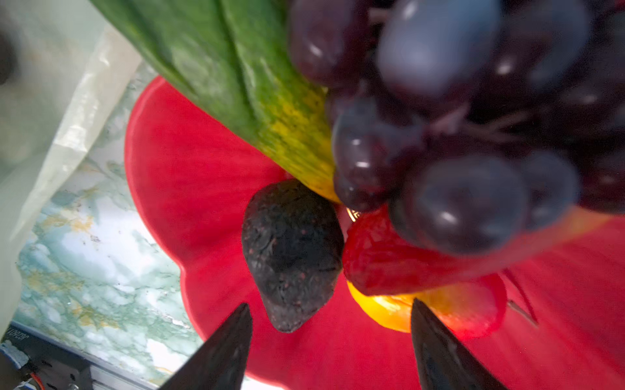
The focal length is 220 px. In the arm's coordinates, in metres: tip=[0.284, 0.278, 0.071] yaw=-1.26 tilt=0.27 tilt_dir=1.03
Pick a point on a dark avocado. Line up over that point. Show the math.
Dark avocado: at (290, 249)
Spot straight below the gripper: (330, 299)
Error right in the image ≈ -0.016 m
Error up in the image ≈ 0.026 m
Image right, in the arm's axes = (cos(yaw), sin(yaw)) = (cos(-1.26), sin(-1.26)) = (0.306, -0.952)
Image up, in the arm's axes = (-sin(yaw), cos(yaw)) = (0.952, 0.306)
Move = error right × image right + error up × image up = -0.016 × (0.306, -0.952) + 0.026 × (0.952, 0.306) = (0.020, 0.023) m
Goal = tip + move = (0.284, 0.278) + (0.020, 0.023) = (0.304, 0.301) m
Length of the move = √(0.020² + 0.023²) = 0.030 m
Lined up to begin with (within 0.02 m)? 0.030 ≥ 0.02, so no
